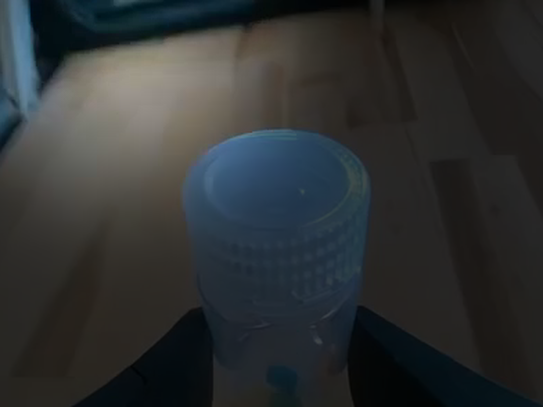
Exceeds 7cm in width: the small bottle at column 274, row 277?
No
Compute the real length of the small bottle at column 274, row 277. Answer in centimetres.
5.9
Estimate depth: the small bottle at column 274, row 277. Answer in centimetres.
7.6
